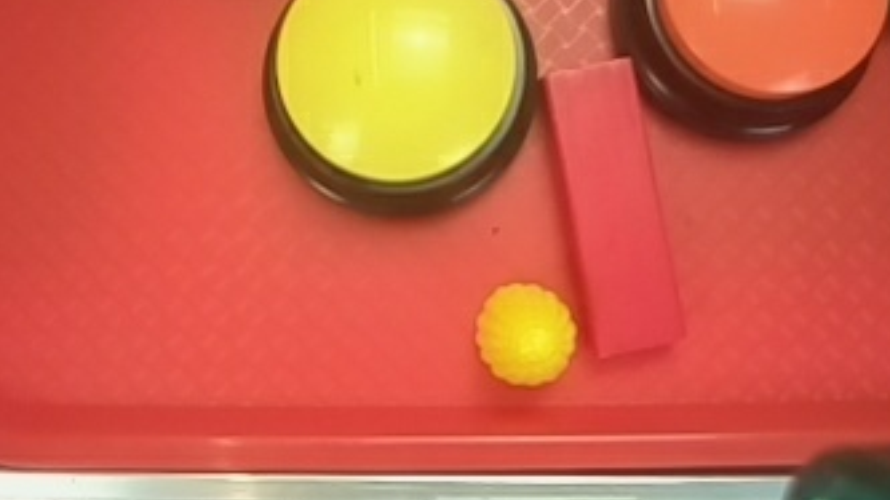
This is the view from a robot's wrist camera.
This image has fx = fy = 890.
* **the small round knob - width (cm):** 3.0
* **range to the small round knob (cm):** 26.6
